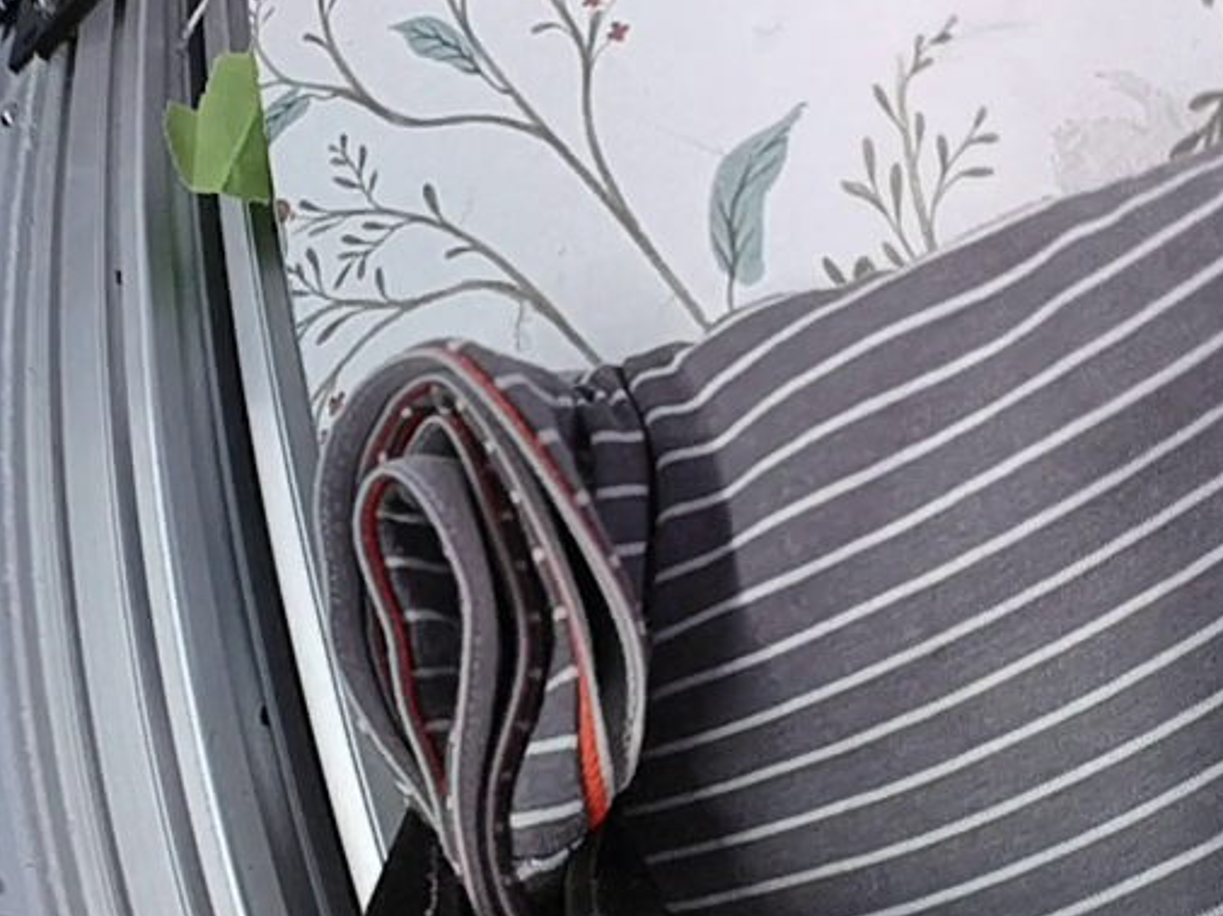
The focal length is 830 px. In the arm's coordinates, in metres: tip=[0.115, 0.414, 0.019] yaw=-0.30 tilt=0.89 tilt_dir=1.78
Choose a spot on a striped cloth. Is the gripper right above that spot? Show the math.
Striped cloth: pixel (890, 574)
Where the gripper would land: (515, 822)
Gap right in the image ≈ 0.046 m
Gap up in the image ≈ 0.028 m
Image right, in the arm's axes = (cos(yaw), sin(yaw)) = (cos(-0.30), sin(-0.30)) = (0.955, -0.296)
Image up, in the arm's axes = (-sin(yaw), cos(yaw)) = (0.296, 0.955)
Move = gap right × image right + gap up × image up = 0.046 × (0.955, -0.296) + 0.028 × (0.296, 0.955) = (0.052, 0.013) m
New position = tip + move = (0.115, 0.414) + (0.052, 0.013) = (0.167, 0.427) m
Length of the move = √(0.052² + 0.013²) = 0.054 m
Lined up (within 0.02 m)? 0.054 ≥ 0.02, so no
